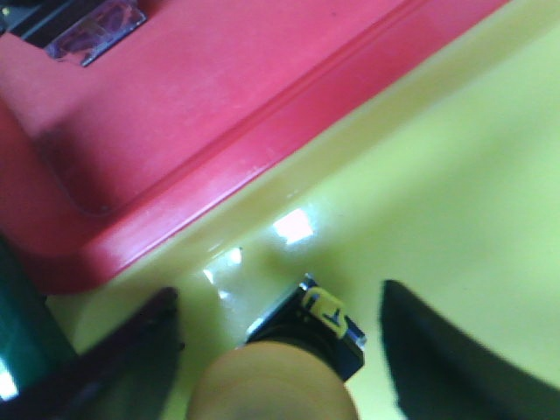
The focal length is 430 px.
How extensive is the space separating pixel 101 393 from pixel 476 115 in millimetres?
144

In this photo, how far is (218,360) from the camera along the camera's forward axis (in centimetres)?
9.6

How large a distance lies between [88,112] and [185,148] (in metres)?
0.041

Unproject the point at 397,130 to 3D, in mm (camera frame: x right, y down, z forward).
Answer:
(43, -25, 156)

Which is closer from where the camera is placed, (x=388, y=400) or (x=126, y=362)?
(x=126, y=362)

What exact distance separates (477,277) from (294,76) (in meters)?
0.099

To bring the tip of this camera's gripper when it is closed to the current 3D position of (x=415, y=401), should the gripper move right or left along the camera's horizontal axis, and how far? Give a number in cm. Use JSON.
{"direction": "right", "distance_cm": 2.6}

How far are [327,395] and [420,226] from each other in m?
0.089

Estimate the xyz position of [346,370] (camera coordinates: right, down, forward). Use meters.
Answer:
(0.021, 0.052, 0.133)

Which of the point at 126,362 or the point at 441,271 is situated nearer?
the point at 126,362

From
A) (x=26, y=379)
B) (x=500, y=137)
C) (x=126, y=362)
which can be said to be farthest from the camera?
(x=500, y=137)

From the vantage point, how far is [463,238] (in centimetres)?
15.6

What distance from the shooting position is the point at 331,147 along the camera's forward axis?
13.9cm

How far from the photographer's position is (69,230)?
156 millimetres

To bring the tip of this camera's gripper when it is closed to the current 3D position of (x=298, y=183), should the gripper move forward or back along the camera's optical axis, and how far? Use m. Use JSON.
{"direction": "forward", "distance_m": 0.034}

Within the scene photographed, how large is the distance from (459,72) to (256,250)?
9.5 centimetres

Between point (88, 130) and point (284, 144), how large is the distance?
8.6 cm

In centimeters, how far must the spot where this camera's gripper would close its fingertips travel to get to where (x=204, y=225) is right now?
4.2

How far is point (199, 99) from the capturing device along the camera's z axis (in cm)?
16.5

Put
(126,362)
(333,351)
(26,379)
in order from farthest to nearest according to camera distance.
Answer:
(333,351)
(26,379)
(126,362)

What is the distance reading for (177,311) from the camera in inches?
4.19

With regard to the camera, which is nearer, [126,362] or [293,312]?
[126,362]

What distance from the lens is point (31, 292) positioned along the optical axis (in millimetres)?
117

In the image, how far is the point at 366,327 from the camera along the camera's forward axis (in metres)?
0.162

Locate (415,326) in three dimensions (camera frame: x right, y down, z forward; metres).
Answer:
(0.028, 0.026, 0.089)

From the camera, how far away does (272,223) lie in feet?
0.536

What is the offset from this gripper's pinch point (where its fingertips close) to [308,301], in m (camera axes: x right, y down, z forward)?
(0.007, -0.001, 0.016)
